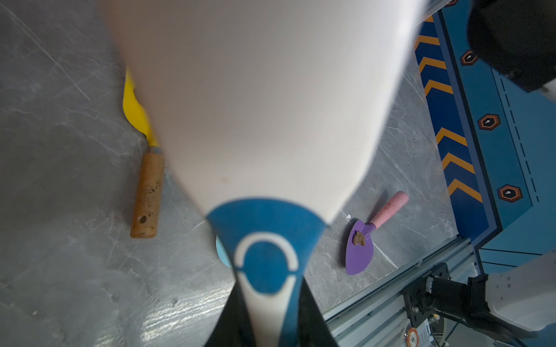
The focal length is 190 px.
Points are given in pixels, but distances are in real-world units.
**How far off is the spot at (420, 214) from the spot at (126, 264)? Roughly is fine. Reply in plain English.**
Looks like 60 cm.

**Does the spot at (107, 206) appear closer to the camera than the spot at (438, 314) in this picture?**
yep

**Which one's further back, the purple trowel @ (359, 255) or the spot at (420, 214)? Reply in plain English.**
the spot at (420, 214)

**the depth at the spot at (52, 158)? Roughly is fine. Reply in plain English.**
Roughly 18 cm.

